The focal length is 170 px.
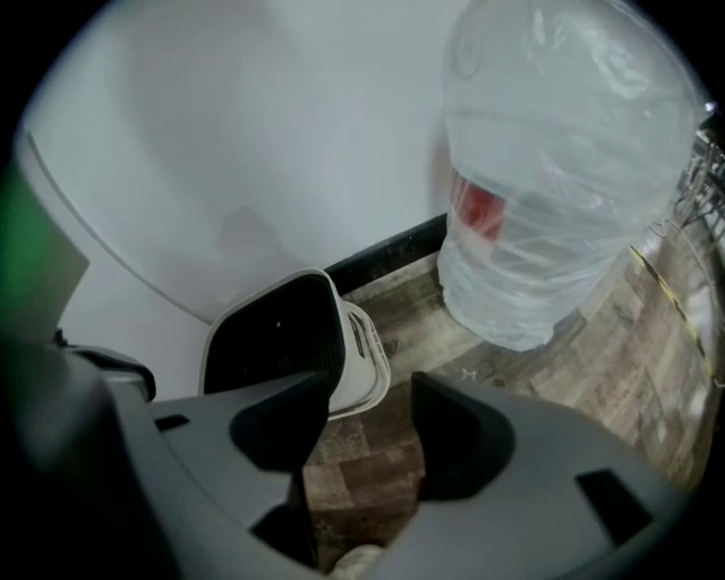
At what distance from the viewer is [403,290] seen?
0.380 m

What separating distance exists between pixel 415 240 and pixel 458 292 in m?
0.160

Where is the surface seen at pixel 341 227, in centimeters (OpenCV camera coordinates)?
(-4.8, -11.5, 29.8)

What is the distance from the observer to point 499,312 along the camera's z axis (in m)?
0.204

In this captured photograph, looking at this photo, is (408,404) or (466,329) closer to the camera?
(408,404)

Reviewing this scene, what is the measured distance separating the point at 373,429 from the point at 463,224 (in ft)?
1.166

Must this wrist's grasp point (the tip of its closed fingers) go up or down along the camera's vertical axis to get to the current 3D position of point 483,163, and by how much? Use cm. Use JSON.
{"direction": "up", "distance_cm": 16.4}

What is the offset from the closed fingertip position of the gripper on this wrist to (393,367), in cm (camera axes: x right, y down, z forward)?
(5.5, 9.4, 19.8)

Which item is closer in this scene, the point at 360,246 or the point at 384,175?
the point at 384,175

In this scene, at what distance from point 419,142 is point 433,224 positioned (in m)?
0.171

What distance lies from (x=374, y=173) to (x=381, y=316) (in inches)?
10.78

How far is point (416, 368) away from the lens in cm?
29.2

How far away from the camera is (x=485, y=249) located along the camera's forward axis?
16.7 centimetres

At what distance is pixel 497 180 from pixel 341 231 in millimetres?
253

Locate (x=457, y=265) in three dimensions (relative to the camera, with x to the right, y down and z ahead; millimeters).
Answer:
(132, -37, 235)

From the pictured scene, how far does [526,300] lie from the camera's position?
0.161 meters

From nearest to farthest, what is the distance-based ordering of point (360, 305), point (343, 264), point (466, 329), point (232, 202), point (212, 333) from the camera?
point (232, 202) → point (212, 333) → point (466, 329) → point (343, 264) → point (360, 305)

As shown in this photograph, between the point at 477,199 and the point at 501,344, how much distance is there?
0.244 metres

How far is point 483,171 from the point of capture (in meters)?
0.117

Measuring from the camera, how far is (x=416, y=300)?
1.178 ft

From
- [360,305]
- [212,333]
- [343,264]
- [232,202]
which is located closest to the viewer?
[232,202]

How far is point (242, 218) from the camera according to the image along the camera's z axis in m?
0.225

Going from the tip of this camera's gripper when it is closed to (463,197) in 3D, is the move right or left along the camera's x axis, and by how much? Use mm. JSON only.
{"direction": "right", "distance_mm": 113}

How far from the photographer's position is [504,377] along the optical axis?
0.762 feet

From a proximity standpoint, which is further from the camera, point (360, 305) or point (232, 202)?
point (360, 305)

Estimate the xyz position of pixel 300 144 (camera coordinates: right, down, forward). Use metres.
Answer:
(-0.092, -0.200, 0.182)

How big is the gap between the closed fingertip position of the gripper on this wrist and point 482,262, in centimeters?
18.4
